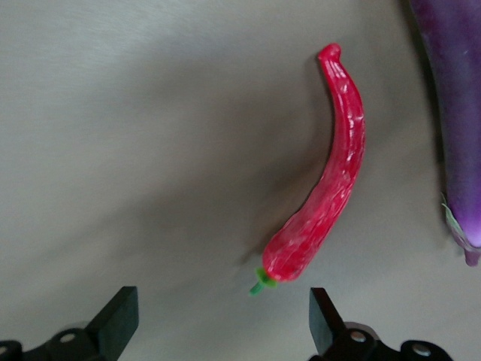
### If a laser pointer held at the purple eggplant near 448,22 put its dot on the curved red chili pepper near 293,247, in which direction across the image was it shining, left or right?
Left

### For a person facing the camera, which one is on their right, the purple eggplant near 448,22 or the curved red chili pepper near 293,247?
The curved red chili pepper

### In pixel coordinates where y counts downward from the top row, which of the curved red chili pepper near 293,247 or the purple eggplant near 448,22 has the larger y value?
The curved red chili pepper

